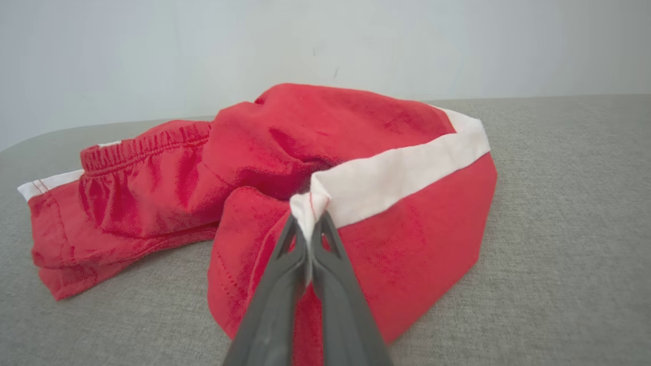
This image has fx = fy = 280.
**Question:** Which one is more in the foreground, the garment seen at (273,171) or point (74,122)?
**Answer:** The garment seen at (273,171)

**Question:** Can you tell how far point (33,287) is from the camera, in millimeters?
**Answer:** 157mm

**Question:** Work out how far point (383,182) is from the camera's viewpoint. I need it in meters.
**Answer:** 0.137m

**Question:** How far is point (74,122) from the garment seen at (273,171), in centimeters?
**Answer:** 83.0cm

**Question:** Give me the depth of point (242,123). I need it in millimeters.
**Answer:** 148mm

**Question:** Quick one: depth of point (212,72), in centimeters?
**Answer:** 55.4cm

